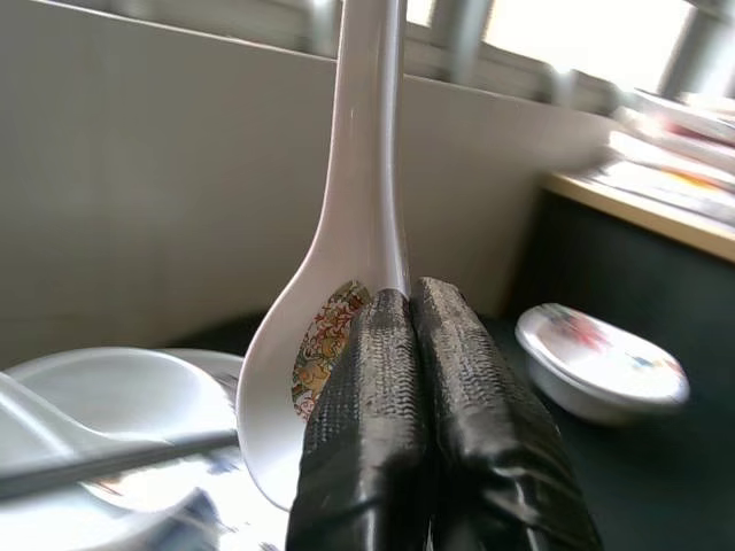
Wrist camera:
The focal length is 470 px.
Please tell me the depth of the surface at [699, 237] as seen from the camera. 51.5 cm
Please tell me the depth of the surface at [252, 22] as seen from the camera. 45.4 cm
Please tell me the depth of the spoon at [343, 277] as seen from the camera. 12.2 cm
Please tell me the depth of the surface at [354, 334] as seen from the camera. 7.2 cm
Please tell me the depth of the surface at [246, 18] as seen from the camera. 45.0 cm
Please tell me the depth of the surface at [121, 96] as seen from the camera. 34.8 cm
